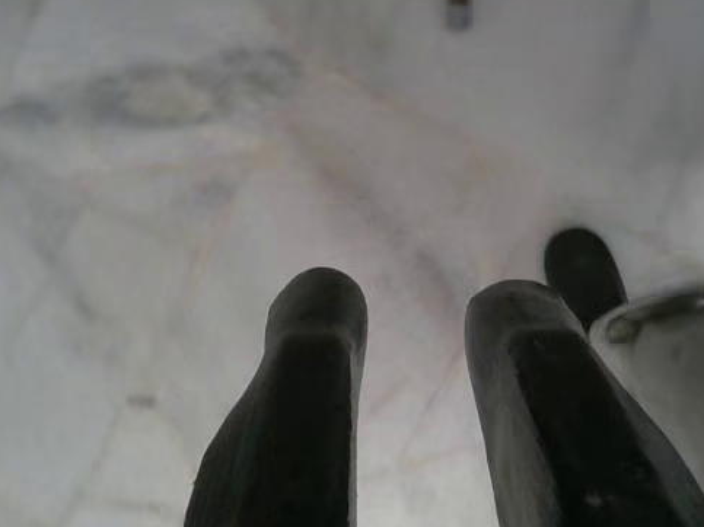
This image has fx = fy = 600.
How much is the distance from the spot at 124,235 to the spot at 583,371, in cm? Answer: 68.3
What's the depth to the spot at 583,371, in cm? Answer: 6.7
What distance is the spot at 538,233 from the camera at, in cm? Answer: 60.0
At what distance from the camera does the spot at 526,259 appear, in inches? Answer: 23.7
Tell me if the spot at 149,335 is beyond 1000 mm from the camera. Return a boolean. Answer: false
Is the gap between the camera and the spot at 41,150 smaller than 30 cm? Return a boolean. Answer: false
